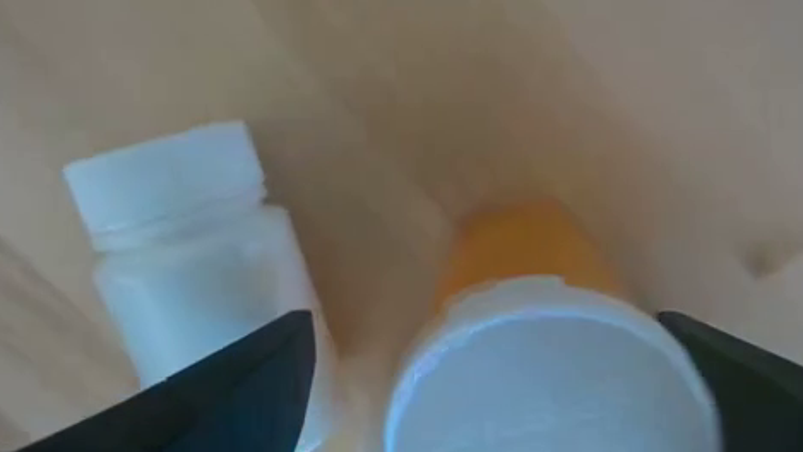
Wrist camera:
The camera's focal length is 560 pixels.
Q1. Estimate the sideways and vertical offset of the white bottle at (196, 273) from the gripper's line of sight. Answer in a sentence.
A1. You'd go 5.7 centimetres to the left and 1.4 centimetres up.

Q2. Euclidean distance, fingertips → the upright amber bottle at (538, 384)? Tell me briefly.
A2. roughly 3.8 centimetres

